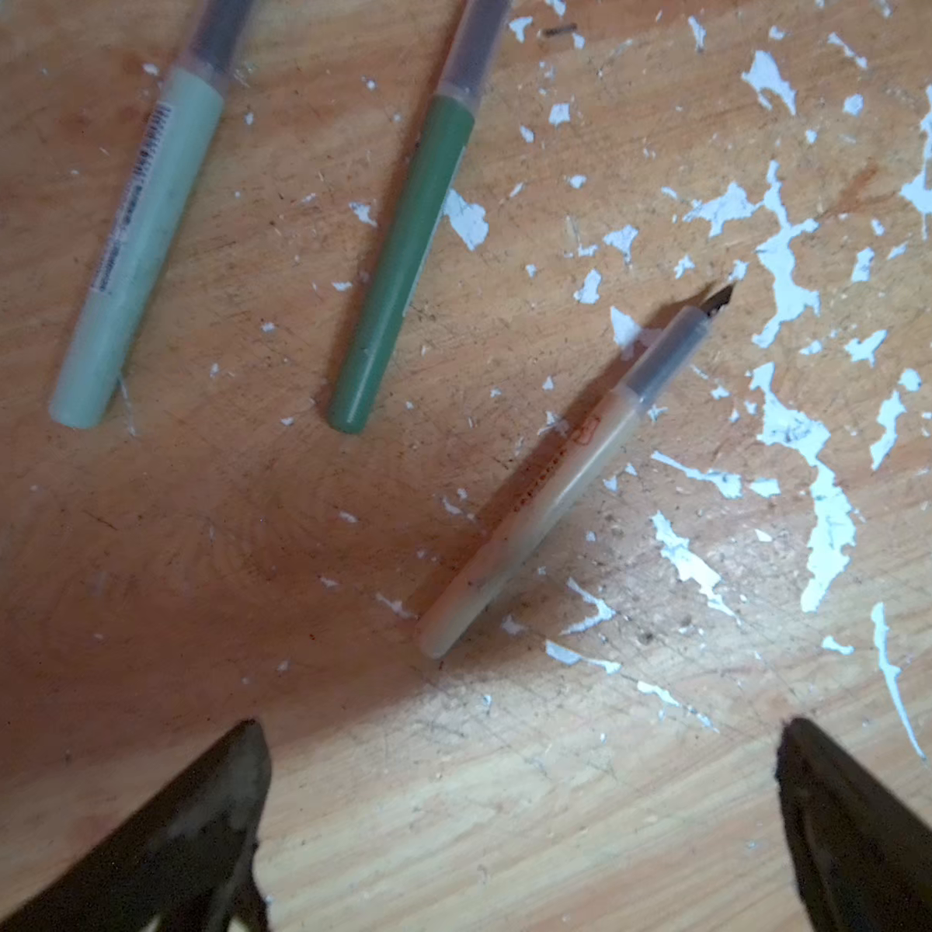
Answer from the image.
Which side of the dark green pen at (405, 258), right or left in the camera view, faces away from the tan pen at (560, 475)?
Left
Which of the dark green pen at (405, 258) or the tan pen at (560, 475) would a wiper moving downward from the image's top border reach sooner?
The dark green pen
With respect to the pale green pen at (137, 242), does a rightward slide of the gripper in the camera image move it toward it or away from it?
Away from it
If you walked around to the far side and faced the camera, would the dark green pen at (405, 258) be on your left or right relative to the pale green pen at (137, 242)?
Left
